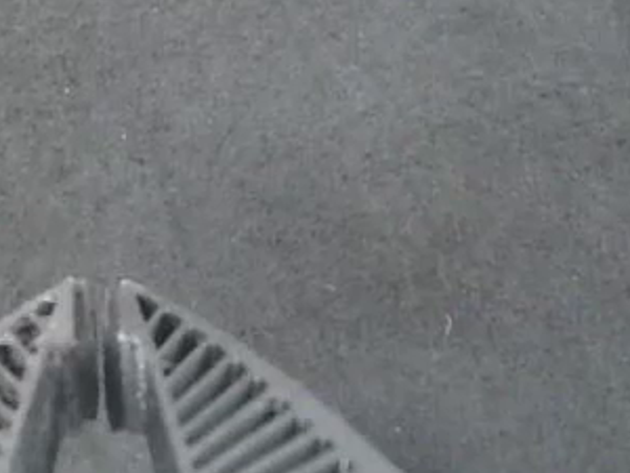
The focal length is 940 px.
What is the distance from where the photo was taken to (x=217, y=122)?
18.2 cm

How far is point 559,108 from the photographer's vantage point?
189 mm

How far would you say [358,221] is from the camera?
179 mm

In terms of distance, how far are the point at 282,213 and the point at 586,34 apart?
7.2 cm

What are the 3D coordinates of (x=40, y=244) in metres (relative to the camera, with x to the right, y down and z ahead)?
(-0.051, 0.002, 0.172)

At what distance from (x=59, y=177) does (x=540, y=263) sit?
0.091 meters

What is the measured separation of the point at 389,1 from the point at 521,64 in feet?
0.094

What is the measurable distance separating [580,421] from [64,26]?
0.122 meters

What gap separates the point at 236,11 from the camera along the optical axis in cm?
18.9

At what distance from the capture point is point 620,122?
7.46 inches

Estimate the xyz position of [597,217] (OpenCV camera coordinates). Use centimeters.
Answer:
(5.2, -0.4, 18.3)

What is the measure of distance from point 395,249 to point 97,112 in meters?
0.063

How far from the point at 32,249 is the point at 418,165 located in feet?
0.244

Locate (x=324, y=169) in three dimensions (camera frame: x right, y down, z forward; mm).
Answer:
(2, -13, 181)

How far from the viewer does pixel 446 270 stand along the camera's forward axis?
0.582 feet

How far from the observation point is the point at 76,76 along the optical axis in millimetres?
182

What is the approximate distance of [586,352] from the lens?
0.175 metres

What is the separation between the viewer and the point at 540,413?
6.74 inches
